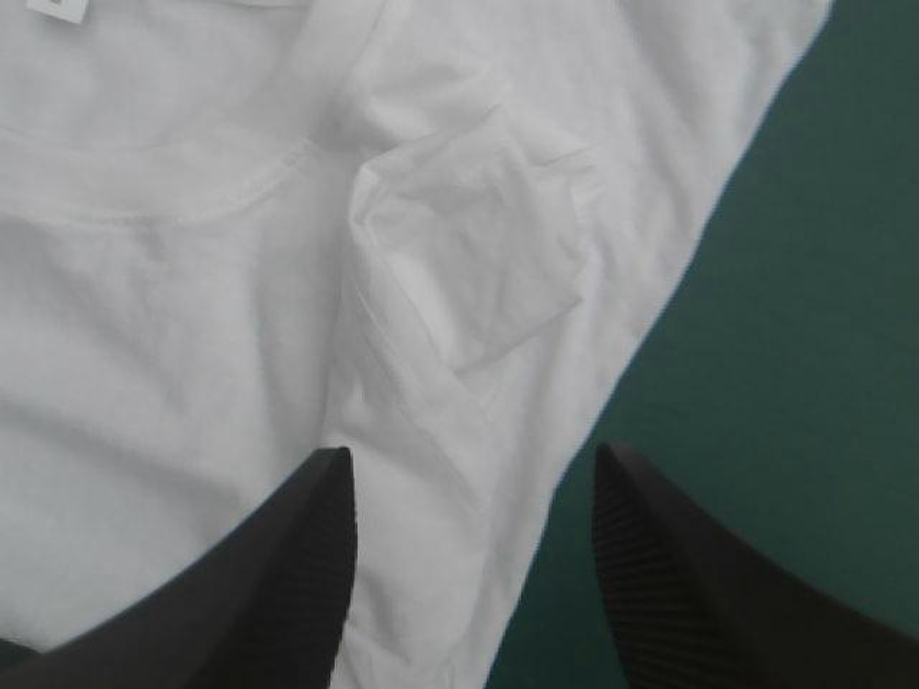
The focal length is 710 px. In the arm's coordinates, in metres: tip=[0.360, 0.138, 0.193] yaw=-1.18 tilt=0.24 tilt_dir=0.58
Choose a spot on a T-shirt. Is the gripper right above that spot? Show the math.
T-shirt: pixel (394, 230)
Where the gripper would land: (476, 371)
Gap right in the picture ≈ -0.026 m
Gap up in the picture ≈ 0.043 m
Picture right, in the arm's axes = (cos(yaw), sin(yaw)) = (cos(-1.18), sin(-1.18)) = (0.381, -0.925)
Picture up, in the arm's axes = (-sin(yaw), cos(yaw)) = (0.925, 0.381)
Move = gap right · picture right + gap up · picture up = -0.026 · (0.381, -0.925) + 0.043 · (0.925, 0.381) = (0.030, 0.040) m
Goal = tip + move = (0.360, 0.138) + (0.030, 0.040) = (0.390, 0.178) m
Distance to move = √(0.030² + 0.040²) = 0.050 m
Lined up (within 0.02 m)? 0.050 ≥ 0.02, so no
